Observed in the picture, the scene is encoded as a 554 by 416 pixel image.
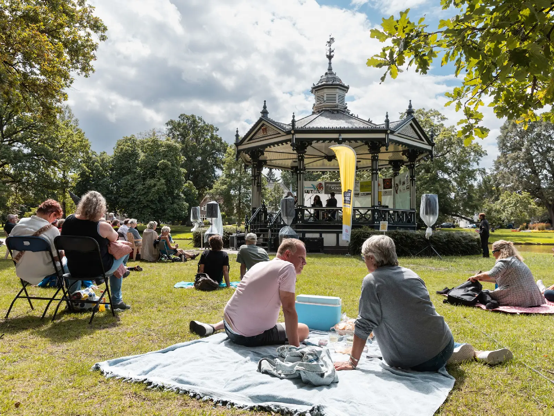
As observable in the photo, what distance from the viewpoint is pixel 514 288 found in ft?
20.1

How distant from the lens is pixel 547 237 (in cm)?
3405

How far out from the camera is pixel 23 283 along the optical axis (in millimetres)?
5480

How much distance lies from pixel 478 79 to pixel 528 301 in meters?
4.20

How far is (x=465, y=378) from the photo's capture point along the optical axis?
10.9 feet

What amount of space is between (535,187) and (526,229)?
8726 millimetres

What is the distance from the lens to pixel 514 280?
611 cm

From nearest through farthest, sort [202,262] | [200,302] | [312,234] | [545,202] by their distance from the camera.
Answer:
[200,302]
[202,262]
[312,234]
[545,202]

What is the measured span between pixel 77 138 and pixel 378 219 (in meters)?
24.9

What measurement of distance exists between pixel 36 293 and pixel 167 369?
4849mm

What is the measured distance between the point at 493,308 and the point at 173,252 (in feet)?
33.5

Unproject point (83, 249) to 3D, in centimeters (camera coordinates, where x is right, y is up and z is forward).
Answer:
(-249, -53, 488)

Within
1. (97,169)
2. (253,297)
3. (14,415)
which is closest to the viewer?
(14,415)

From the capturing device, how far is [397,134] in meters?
18.2

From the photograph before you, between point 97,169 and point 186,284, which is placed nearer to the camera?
point 186,284

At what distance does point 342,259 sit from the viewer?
14456 mm

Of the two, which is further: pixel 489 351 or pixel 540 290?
pixel 540 290

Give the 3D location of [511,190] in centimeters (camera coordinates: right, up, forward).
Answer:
(3269, 239, 5291)

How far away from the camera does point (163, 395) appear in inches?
116

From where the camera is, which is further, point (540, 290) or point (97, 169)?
point (97, 169)

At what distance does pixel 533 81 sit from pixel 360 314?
257 centimetres

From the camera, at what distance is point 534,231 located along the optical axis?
51.9 meters

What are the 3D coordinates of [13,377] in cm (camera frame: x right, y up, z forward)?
(-225, -145, 325)
